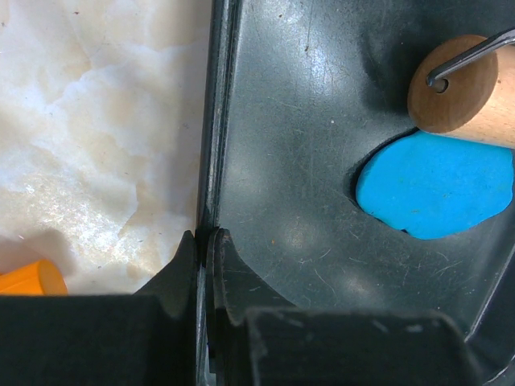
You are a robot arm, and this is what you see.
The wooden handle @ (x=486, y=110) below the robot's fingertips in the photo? No
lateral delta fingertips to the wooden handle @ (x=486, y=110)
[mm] Right by 107 millimetres
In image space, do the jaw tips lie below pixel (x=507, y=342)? No
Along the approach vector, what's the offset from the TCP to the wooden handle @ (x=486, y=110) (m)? Approx. 0.028 metres
